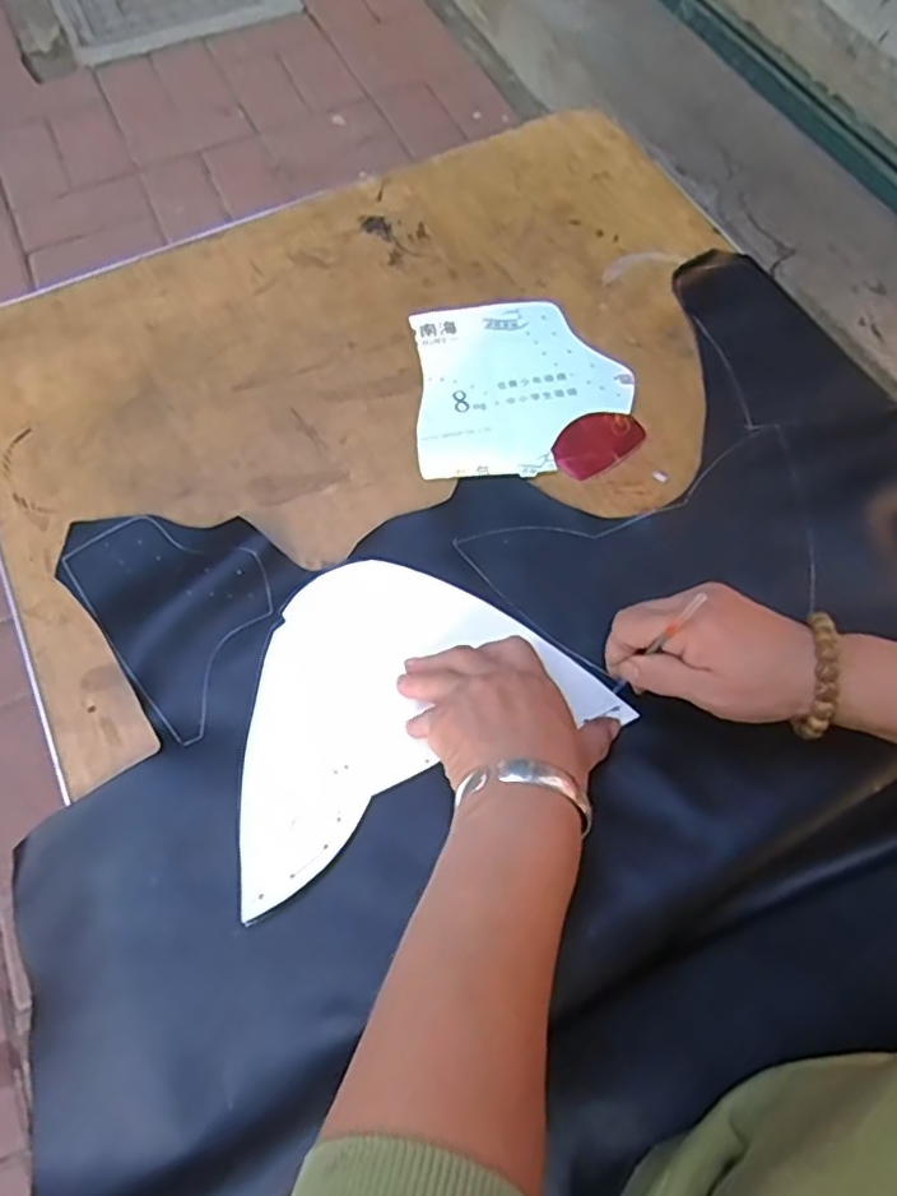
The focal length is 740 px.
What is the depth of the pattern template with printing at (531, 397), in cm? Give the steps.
Endpoints: (421, 391), (635, 390)
Actual size ≈ 15.6 cm
Size in the image = sqrt((635 - 421)^2 + (391 - 390)^2) = 214 px
Depth = focal length * actual size / size in the image = 740 * 15.6 / 214 = 53.9 cm
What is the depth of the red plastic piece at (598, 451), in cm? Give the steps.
Endpoints: (555, 466), (636, 420)
Actual size ≈ 6.5 cm
Size in the image = sqrt((636 - 555)^2 + (466 - 420)^2) = 93 px
Depth = focal length * actual size / size in the image = 740 * 6.5 / 93 = 51.7 cm
